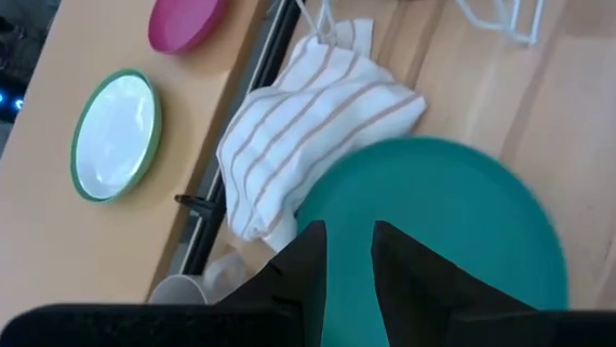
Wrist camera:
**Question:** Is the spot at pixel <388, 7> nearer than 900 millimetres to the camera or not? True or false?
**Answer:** True.

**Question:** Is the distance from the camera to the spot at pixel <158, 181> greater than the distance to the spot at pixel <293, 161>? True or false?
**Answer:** True.

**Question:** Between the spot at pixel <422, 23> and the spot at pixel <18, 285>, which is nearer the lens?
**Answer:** spot at pixel <422, 23>

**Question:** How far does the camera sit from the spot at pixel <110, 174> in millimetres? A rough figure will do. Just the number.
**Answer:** 651

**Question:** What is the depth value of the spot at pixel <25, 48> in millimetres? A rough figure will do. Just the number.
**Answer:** 2661

